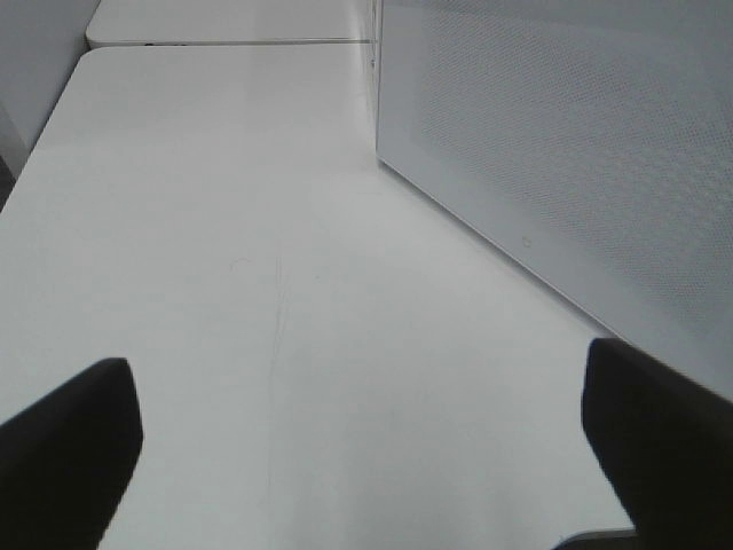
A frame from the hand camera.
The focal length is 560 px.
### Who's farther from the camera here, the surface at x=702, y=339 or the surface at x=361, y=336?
The surface at x=361, y=336 is further.

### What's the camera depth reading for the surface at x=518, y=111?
Somewhere near 14.8 inches.

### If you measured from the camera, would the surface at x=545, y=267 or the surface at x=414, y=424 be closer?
It looks like the surface at x=414, y=424 is nearer.

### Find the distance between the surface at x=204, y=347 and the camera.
It's roughly 16.4 inches from the lens.

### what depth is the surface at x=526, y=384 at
Around 15.6 inches.

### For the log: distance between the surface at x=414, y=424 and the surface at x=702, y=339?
7.4 inches or so.

